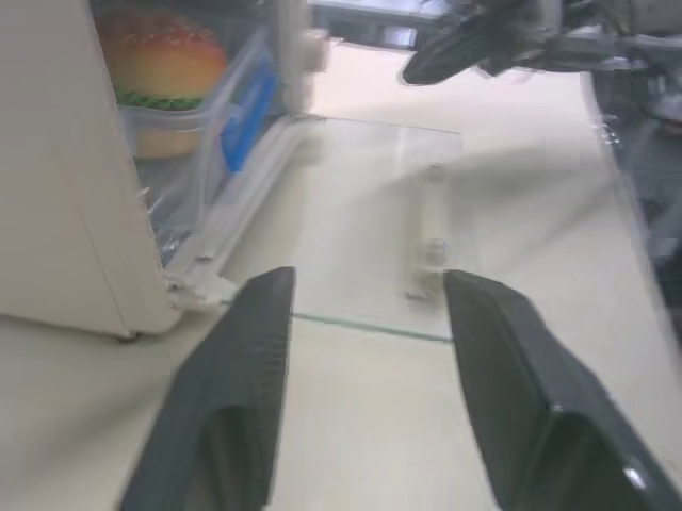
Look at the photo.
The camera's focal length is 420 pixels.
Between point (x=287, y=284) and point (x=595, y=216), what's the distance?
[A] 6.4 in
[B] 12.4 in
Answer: B
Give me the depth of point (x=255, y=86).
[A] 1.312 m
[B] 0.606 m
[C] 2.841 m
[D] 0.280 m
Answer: D
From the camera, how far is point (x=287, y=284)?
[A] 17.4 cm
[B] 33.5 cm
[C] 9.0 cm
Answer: C
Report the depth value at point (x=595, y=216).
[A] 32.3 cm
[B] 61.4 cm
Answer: A
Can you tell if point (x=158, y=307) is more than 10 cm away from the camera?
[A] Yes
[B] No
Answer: A
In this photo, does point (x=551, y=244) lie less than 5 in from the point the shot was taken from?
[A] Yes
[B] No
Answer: B
